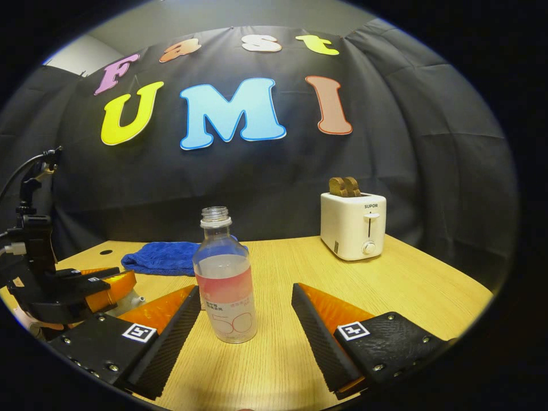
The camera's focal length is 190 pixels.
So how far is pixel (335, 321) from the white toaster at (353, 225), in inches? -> 12.2 in.
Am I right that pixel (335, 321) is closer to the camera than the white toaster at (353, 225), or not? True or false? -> True.
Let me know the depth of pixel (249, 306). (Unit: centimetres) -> 16.3 cm.
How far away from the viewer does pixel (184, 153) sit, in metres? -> 0.549 m.
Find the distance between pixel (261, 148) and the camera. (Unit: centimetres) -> 57.1 cm.
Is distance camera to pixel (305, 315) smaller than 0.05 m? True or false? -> False.
